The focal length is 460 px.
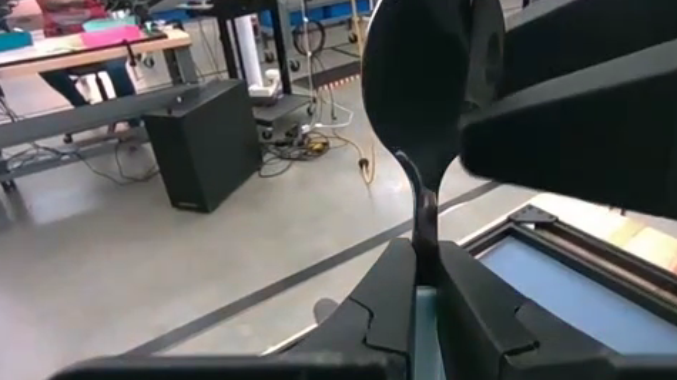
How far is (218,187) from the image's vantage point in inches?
103.05

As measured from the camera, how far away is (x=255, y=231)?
238.4cm

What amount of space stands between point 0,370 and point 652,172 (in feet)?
7.311

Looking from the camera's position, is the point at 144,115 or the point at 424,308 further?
the point at 144,115

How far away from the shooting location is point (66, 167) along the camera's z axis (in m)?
3.288

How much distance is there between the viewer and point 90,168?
321.9 cm

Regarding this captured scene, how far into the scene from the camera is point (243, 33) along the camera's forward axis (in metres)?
3.519

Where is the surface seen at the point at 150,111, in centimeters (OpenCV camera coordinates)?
(-94.7, -39.9, 242.2)

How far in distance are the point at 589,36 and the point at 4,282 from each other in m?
2.696

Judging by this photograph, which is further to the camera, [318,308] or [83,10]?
[83,10]

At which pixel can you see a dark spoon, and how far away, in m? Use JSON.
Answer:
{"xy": [431, 54], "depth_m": 0.099}

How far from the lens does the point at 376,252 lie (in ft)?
6.912

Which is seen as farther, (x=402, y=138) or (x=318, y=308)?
(x=318, y=308)

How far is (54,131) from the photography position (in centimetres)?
262.3

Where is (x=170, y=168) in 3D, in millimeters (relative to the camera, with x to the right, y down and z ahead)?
(-869, -113, 2490)

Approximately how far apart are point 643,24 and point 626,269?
2.091 feet

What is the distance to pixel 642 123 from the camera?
6.8 cm
